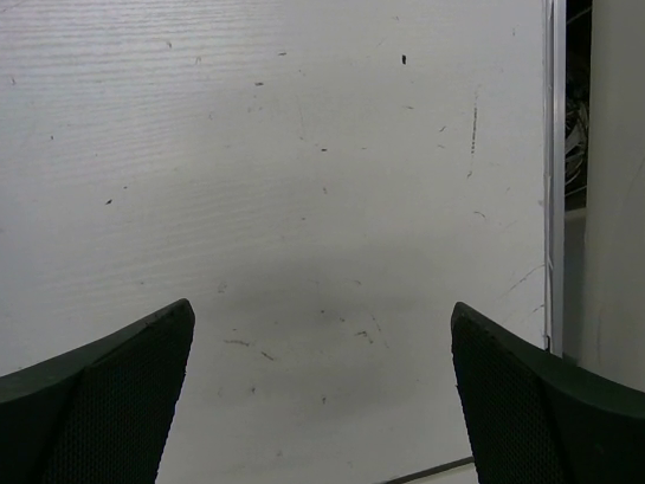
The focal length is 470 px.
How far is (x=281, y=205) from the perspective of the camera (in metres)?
0.29

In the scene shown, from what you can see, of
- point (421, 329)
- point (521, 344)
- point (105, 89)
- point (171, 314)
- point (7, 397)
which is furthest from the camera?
point (421, 329)

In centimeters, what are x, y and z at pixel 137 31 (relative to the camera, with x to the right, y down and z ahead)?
(-9.9, -11.4, 25.7)

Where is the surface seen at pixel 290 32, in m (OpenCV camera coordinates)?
(-0.018, -0.121, 0.273)

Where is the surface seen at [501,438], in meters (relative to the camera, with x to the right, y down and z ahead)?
(0.039, 0.042, 0.096)

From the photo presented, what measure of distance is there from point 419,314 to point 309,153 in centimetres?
13.7

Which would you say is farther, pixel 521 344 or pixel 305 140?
pixel 305 140

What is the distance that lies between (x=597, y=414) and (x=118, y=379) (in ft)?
0.30

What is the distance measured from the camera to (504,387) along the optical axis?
9.5 centimetres

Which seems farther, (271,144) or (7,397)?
(271,144)

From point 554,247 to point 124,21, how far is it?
0.32 meters

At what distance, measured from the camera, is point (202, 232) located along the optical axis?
285mm

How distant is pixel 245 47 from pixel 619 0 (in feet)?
0.90

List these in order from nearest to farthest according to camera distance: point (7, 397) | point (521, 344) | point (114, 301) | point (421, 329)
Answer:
point (7, 397)
point (521, 344)
point (114, 301)
point (421, 329)

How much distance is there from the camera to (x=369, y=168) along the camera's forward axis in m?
0.30

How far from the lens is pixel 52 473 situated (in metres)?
0.08

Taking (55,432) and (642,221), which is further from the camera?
(642,221)

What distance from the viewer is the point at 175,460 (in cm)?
31.3

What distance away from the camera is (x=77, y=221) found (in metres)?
0.27

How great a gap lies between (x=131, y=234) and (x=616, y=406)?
0.26m

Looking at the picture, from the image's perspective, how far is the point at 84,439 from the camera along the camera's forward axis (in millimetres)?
88

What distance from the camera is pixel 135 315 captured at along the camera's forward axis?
0.942 feet
